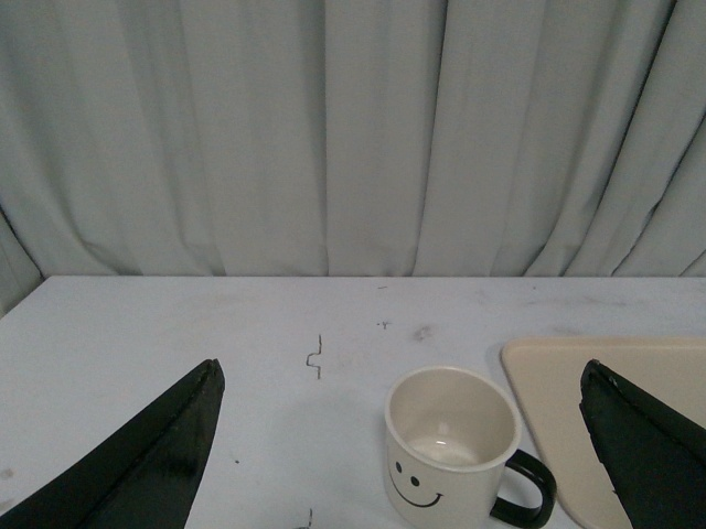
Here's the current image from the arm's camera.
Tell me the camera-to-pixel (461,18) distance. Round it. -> 16 inches.
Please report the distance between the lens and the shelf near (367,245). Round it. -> No shelf in view.
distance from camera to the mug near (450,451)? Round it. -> 15 inches.
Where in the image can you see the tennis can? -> No tennis can in this image.
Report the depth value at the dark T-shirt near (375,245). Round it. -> No dark T-shirt visible.
